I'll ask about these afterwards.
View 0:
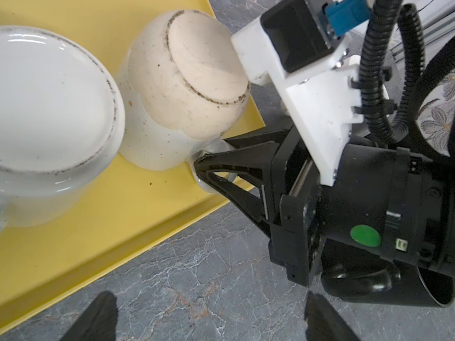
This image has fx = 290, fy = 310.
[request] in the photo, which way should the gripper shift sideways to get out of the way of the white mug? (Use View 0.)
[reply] right
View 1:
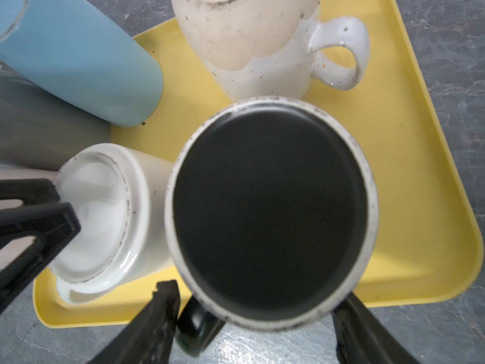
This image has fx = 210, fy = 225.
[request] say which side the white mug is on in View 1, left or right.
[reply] left
